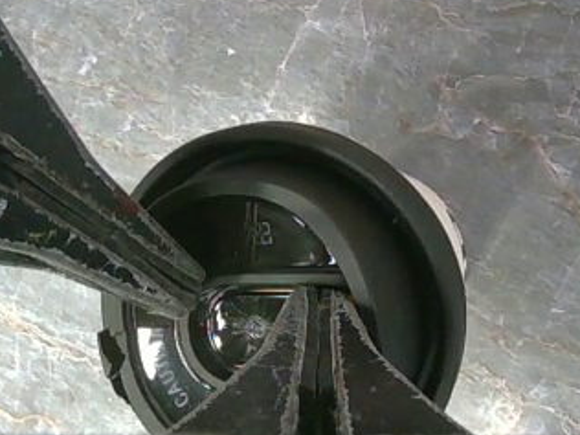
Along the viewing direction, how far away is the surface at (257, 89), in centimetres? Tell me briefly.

The estimated depth of the surface at (257, 89) from the camera is 28.2 centimetres.

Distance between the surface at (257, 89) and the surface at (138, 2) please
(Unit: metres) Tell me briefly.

The distance from the surface at (257, 89) to the surface at (138, 2) is 0.065 metres.

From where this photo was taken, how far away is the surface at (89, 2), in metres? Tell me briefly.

The surface at (89, 2) sits 0.307 metres from the camera.

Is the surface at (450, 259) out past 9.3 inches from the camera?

no

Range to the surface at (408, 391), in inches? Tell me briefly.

The distance between the lens and the surface at (408, 391) is 3.6 inches.

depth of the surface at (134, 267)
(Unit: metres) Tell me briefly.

The surface at (134, 267) sits 0.137 metres from the camera.

